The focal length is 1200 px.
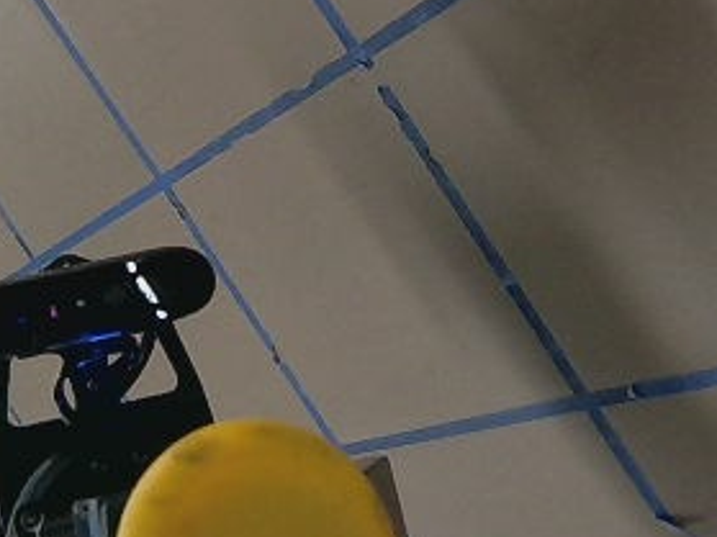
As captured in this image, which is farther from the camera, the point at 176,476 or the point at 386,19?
the point at 386,19

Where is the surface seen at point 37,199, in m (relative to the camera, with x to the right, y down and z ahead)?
(-0.271, -0.058, 0.987)

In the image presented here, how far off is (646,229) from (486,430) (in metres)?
0.210

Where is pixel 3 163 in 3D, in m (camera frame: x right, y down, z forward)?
(-0.303, -0.089, 0.994)

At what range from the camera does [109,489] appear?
0.338 m

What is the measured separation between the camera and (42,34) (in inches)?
33.93

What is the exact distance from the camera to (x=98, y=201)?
3.048 ft

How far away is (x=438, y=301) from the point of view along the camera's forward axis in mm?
752

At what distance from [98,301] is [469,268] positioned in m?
0.386

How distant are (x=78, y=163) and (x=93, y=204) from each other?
0.037 m

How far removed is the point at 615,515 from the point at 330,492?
24.06 inches

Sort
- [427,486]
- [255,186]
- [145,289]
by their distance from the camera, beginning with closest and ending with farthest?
[145,289], [255,186], [427,486]

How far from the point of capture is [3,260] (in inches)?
42.72

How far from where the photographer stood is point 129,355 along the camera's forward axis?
0.363 m

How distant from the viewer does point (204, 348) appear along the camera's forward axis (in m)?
0.945

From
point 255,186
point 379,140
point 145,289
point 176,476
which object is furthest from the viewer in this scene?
point 255,186

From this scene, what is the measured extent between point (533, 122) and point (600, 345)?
13.8 cm

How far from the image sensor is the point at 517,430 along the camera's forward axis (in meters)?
0.769

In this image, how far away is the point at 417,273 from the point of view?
2.457ft

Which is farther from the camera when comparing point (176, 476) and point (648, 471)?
point (648, 471)

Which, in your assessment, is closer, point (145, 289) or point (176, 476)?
point (176, 476)

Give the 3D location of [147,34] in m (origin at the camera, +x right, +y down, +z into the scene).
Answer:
(-0.140, -0.157, 0.787)

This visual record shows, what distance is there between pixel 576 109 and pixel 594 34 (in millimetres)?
43
